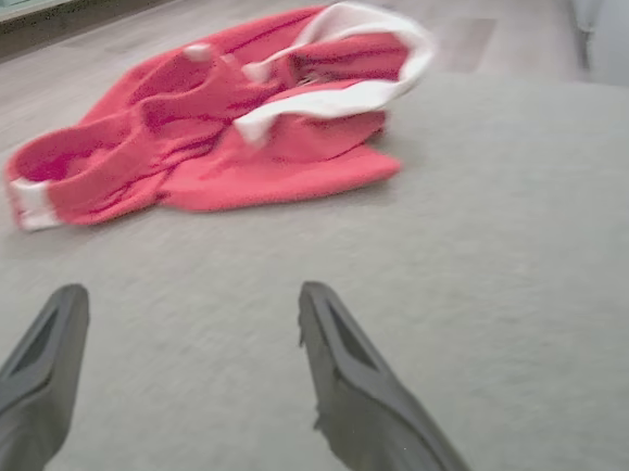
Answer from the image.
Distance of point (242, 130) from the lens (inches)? I'd say 11.2 in.
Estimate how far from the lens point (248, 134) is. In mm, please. Depth: 286 mm.
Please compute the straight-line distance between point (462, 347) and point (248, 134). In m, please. approx 0.151 m
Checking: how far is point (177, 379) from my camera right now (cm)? Somewhere near 19.4 cm.
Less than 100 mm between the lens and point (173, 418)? no
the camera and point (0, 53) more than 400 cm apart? no
